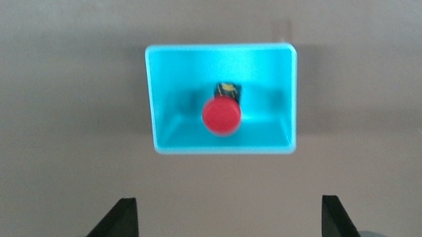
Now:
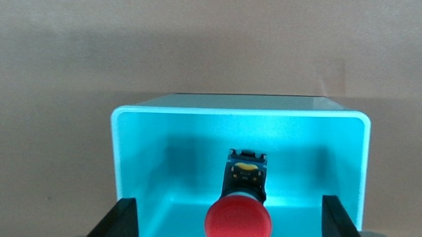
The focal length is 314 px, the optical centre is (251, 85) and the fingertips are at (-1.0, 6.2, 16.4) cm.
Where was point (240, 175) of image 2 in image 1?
[223, 92]
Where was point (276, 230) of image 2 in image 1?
[248, 129]
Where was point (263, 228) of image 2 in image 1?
[235, 114]
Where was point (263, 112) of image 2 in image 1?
[232, 45]
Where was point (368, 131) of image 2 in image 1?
[295, 59]
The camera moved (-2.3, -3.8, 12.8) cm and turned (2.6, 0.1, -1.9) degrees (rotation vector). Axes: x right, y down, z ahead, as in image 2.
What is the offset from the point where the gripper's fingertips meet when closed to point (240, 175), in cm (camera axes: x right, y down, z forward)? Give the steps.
In image 1: (223, 92)
Lens distortion: small
With the camera's turn undone = (223, 92) rotated by (-2.6, -0.1, 1.9) degrees = (222, 105)
Shift in y = 105 - 175 = -70 px
Pixels from centre = 105 - 85 = 20 px
Depth = (focal length * move down - pixels from centre * move ahead) / shift = (314 * (-3.8) - 20 * 12.8) / (-70) = (-1193.2 - 256) / (-70) = -1449.2 / (-70) = 20.7 cm
Right of the camera = (x - centre x) * depth / focal length = (240 - 251) * 20.7 / 314 = -0.7 cm
Down from the camera = (y - centre y) * depth / focal length = (175 - 85) * 20.7 / 314 = 5.9 cm
Offset = (right, down, depth) - fingertips = (-0.7, 5.9, 20.7) - (-1.0, 6.2, 16.4) = (0.3, -0.3, 4.3) cm
Would the fingertips close on that exact spot? no
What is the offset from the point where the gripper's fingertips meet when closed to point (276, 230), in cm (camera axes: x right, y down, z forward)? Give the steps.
In image 1: (248, 129)
Lens distortion: small
With the camera's turn undone = (248, 129) rotated by (-2.6, -0.1, 1.9) degrees = (246, 143)
Shift in y = 143 - 230 = -87 px
Pixels from centre = 143 - 85 = 58 px
Depth = (focal length * move down - pixels from centre * move ahead) / shift = (314 * (-3.8) - 58 * 12.8) / (-87) = (-1193.2 - 742.4) / (-87) = -1935.6 / (-87) = 22.2 cm
Right of the camera ≈ 1.8 cm
Down from the camera ≈ 10.4 cm
Offset = (right, down, depth) - fingertips = (1.8, 10.4, 22.2) - (-1.0, 6.2, 16.4) = (2.8, 4.2, 5.8) cm
Would the fingertips close on that exact spot? no
